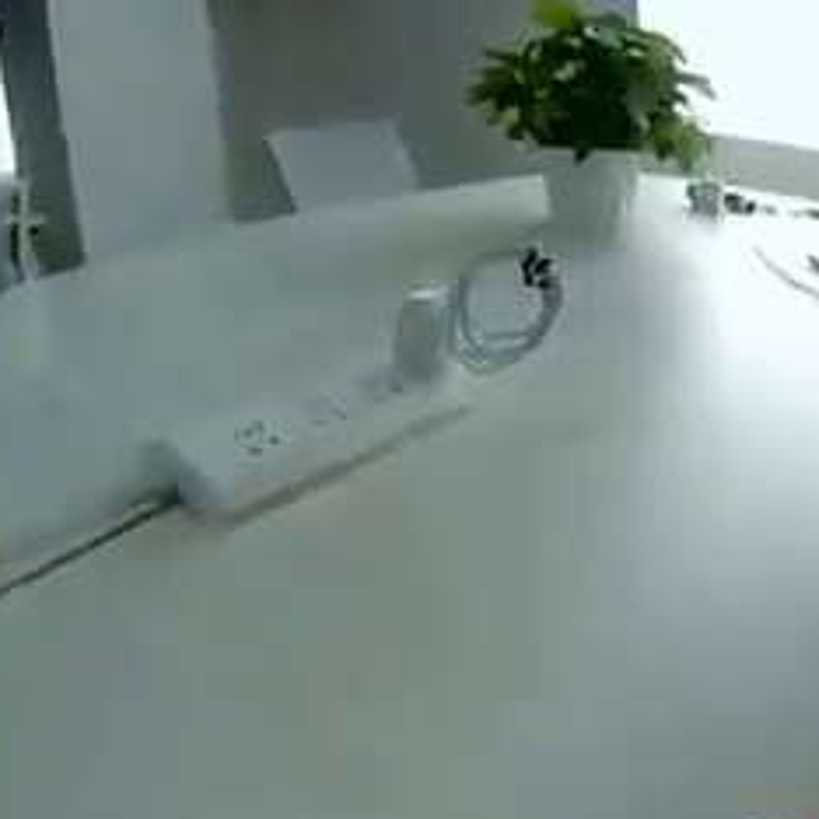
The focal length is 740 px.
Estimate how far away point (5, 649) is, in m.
0.301
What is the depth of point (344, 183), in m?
1.559
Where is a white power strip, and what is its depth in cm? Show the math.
Position in the image: (257, 456)
Opposite edges: (302, 393), (330, 476)
Apparent size = √((330 − 302)² + (476 − 393)²) = 88 px
Real size ≈ 5.0 cm
Depth = focal length × real size / apparent size = 740 × 5.0 / 88 = 42.0 cm
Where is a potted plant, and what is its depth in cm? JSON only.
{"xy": [596, 89], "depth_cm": 84.0}
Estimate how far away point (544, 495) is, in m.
0.367
